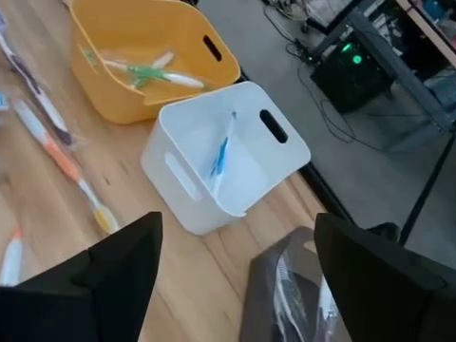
- If air were blown at the orange bin at 137,28 from the photo's middle outward, which way would the orange bin at 137,28 be pushed, left or right?
- Left.
- Facing the lens head-on, would the orange bin at 137,28 be off to your right or left?
- Right.
